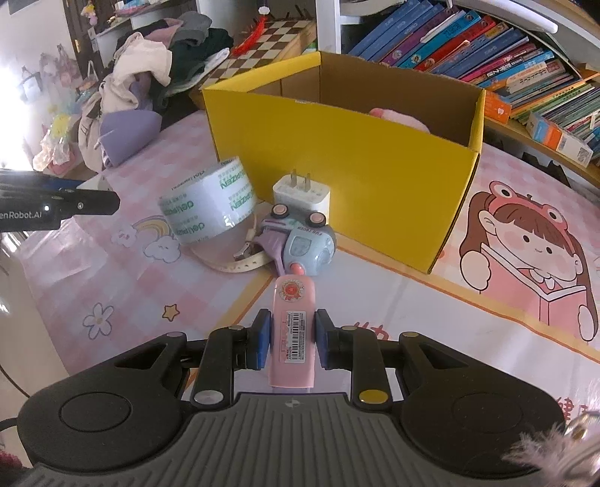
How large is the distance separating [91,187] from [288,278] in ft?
0.571

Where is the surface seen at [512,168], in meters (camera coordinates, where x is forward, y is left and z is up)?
(0.328, -0.355, 0.129)

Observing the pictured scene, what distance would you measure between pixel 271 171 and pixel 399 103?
218mm

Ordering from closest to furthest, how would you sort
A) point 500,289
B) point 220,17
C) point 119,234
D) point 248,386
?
1. point 248,386
2. point 500,289
3. point 119,234
4. point 220,17

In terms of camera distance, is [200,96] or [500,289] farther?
[200,96]

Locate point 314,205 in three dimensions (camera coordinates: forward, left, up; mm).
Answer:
(213, -19, 34)

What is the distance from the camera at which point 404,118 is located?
24.4 cm

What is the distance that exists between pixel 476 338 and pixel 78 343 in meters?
0.343

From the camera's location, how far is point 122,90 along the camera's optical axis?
0.398 m

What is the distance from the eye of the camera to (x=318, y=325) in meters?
0.123

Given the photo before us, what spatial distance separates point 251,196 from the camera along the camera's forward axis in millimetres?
235

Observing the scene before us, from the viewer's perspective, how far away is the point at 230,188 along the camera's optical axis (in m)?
0.214

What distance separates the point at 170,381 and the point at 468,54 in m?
0.612

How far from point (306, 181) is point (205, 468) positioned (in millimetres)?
209

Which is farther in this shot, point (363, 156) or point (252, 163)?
point (252, 163)

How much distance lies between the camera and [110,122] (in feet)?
1.287

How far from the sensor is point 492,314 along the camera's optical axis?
18.7 cm

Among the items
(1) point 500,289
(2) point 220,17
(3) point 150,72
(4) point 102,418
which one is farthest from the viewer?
(2) point 220,17

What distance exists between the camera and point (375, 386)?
6.0cm

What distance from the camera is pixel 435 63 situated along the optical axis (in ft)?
1.317

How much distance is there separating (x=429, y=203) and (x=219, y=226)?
0.158 m

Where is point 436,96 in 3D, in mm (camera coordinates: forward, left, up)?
(280, -185, 194)

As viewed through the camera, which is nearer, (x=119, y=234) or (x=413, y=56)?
(x=119, y=234)
